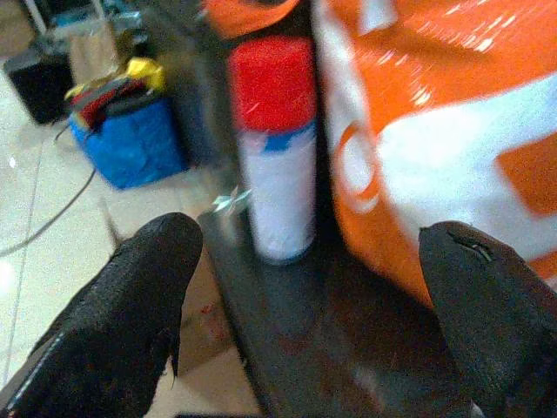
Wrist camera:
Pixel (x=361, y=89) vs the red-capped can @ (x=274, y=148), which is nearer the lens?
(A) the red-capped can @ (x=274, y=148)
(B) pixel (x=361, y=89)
B
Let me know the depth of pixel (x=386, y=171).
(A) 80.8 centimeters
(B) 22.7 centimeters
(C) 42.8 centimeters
B
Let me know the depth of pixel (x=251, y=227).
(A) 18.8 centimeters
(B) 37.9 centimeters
B
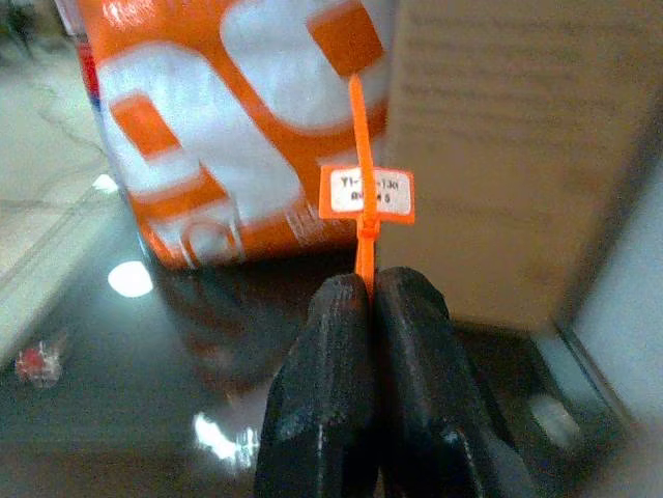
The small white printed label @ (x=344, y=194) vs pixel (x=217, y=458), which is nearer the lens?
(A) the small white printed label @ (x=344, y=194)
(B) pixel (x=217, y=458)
A
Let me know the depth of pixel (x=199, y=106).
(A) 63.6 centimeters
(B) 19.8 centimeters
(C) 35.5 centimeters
C
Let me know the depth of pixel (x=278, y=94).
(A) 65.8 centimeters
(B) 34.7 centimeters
B
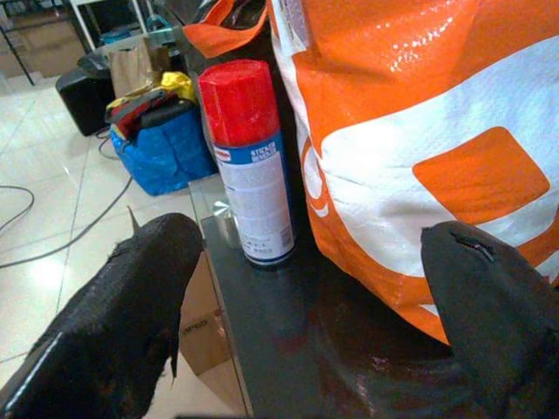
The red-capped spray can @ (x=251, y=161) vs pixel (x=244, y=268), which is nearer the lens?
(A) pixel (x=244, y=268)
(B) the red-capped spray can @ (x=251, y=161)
B
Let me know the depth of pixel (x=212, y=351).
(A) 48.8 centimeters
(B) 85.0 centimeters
B
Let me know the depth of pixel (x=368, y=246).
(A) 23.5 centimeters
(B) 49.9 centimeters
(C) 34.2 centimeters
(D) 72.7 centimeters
A
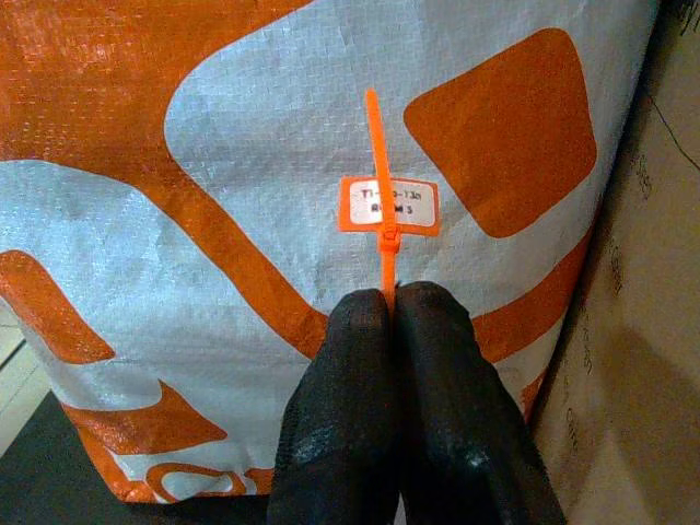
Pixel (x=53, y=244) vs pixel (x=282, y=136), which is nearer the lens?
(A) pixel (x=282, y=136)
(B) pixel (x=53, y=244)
A
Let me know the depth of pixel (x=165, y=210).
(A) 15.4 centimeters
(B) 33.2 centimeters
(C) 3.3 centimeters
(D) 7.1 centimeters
A
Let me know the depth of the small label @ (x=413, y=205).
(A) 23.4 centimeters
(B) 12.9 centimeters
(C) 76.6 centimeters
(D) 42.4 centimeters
B
